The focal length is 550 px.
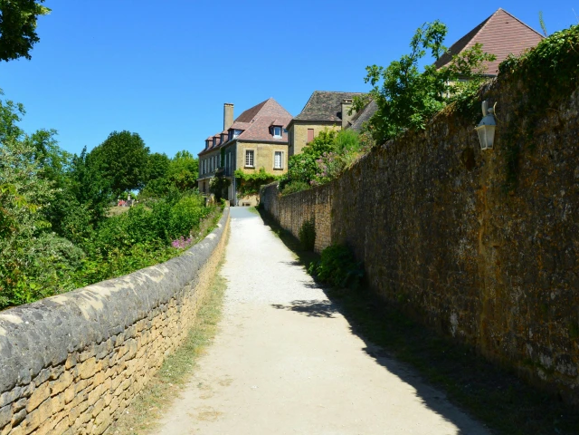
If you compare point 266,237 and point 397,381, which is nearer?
point 397,381

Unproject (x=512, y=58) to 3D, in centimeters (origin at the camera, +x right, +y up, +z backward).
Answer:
(227, 162, -562)

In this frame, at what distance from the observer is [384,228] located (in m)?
10.7

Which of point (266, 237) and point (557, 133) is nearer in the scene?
point (557, 133)

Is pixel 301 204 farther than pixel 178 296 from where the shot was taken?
Yes

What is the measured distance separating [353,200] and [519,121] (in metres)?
8.41

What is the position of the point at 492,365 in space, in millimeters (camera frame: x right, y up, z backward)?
(2224, -1619, -6045)

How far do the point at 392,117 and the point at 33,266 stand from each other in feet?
19.7

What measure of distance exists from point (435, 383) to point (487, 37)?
21021mm

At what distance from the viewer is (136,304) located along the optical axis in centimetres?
522

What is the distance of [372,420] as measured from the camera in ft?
16.4

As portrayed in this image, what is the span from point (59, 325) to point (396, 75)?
738 centimetres

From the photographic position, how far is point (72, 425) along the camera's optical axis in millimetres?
3723

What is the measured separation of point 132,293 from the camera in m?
5.19

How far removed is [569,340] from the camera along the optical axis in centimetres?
469

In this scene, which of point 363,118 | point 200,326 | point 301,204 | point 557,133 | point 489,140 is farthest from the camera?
point 363,118

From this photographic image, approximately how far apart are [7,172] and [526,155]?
7905 millimetres

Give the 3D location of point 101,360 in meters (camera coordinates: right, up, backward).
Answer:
(-1.46, -1.11, -4.28)

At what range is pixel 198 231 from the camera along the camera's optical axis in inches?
712

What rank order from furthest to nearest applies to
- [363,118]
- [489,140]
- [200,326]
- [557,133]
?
[363,118] → [200,326] → [489,140] → [557,133]

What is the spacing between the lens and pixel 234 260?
18214 mm

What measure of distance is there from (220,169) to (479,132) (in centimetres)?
5353

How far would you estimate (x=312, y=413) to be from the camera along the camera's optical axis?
517 cm
